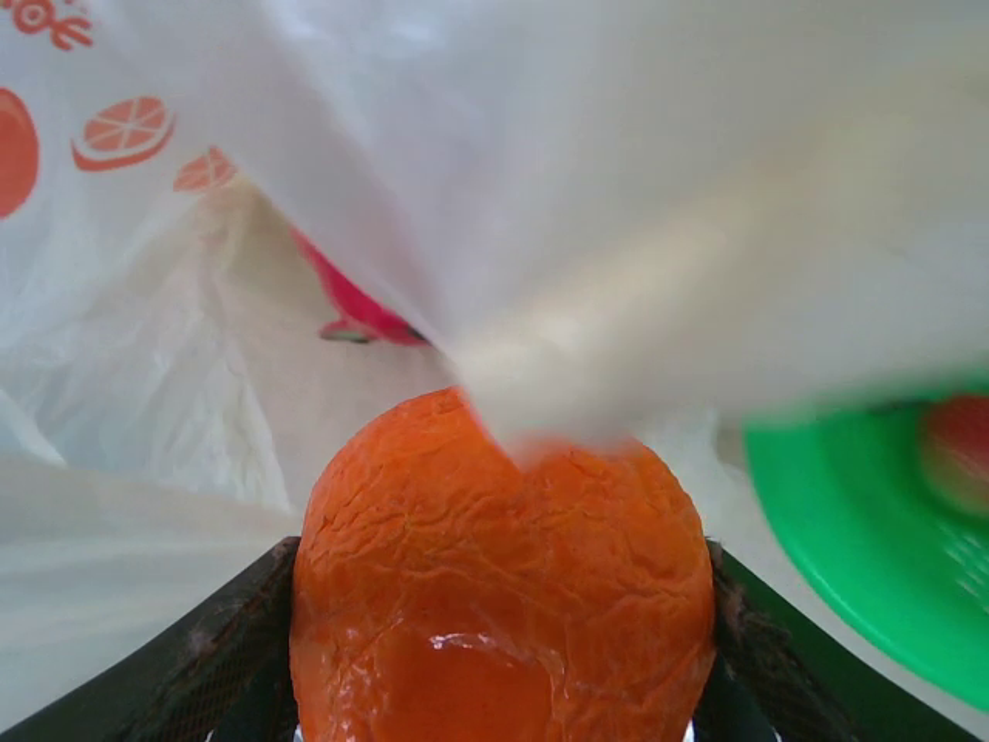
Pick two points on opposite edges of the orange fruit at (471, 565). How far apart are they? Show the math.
Physical size ≈ 5.8 cm
Opposite edges: (295, 565), (710, 565)
Size in pixels = 710 − 295 = 415 px
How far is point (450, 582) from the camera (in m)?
0.08
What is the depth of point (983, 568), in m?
0.17
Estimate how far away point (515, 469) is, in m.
0.08
